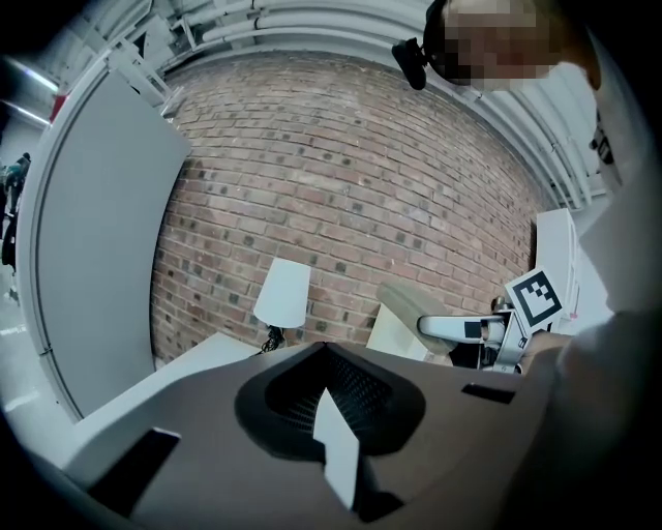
Relative to the camera, the case near column 414, row 307 sits at a depth of 20.8 cm.
The distance between the lens and the spot at pixel column 414, row 276 is 59.7 cm.
The front-to-back separation from the spot at pixel column 275, row 281 back to the spot at pixel column 388, row 272 is 17.8 cm.
The spot at pixel column 222, row 229 lies at roughly 56.5 cm from the camera.
The distance of the spot at pixel column 239, row 314 from the case near column 414, row 307 is about 62.6 cm.
In camera coordinates, the spot at pixel column 234, row 235 has a depth of 56.8 cm.
The camera sees the spot at pixel column 369, row 184 at a depth of 58.4 cm.
